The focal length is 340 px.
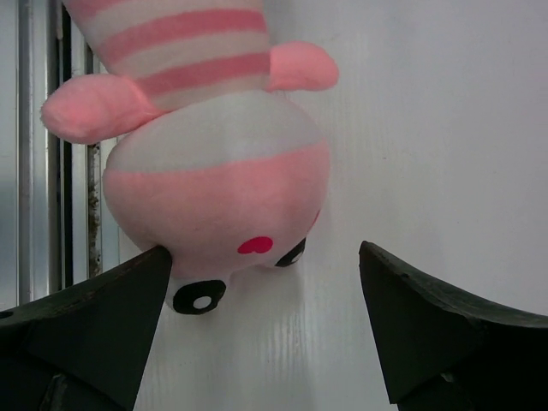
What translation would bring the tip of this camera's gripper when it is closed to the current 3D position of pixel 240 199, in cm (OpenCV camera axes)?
(-0.9, -2.3, -1.4)

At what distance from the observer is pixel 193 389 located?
21.9 centimetres

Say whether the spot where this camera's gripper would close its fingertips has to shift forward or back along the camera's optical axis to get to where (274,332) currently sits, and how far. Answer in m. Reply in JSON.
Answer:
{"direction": "forward", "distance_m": 0.080}

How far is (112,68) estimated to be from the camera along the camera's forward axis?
131 mm

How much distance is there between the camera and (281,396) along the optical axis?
22.6 centimetres

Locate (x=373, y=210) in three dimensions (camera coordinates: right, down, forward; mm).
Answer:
(71, 2, 247)

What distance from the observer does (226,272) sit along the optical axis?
0.531 feet

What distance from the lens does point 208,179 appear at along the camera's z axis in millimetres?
130

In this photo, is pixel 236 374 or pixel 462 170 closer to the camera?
pixel 236 374

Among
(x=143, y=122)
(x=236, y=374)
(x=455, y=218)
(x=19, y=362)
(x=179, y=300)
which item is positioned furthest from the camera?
(x=455, y=218)

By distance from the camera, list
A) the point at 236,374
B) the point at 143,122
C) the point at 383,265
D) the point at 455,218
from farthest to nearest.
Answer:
1. the point at 455,218
2. the point at 236,374
3. the point at 143,122
4. the point at 383,265

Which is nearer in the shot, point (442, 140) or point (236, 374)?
point (236, 374)

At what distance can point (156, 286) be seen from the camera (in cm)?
13.1

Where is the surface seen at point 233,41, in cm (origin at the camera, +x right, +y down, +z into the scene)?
(-1.8, -6.9, 13.9)

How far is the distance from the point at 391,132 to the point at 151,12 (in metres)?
0.186

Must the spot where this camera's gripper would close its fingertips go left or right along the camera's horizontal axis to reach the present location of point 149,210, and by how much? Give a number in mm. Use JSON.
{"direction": "left", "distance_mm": 44}

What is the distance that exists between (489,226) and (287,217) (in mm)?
194

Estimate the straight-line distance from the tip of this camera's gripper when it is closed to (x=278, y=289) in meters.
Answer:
0.091

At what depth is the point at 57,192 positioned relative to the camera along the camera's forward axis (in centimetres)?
22.2

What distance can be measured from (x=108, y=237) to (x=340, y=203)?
159 mm

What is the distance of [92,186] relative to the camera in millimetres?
227

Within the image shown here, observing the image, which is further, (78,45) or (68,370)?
(78,45)

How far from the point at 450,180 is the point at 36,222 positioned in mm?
293

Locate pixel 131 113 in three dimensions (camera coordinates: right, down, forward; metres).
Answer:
(-0.057, -0.037, 0.132)

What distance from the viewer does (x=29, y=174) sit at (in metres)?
0.217

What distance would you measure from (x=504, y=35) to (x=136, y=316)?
0.339 metres

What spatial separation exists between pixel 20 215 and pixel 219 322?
0.146 m
